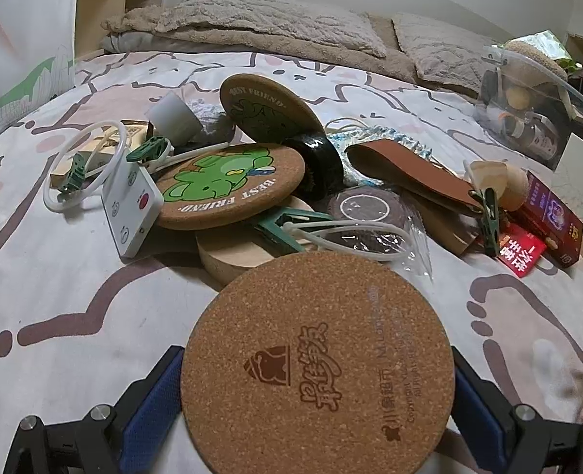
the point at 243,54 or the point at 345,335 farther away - the point at 243,54
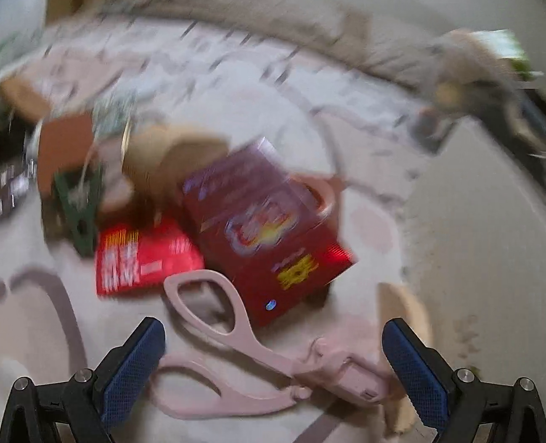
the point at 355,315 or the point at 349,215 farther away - the point at 349,215
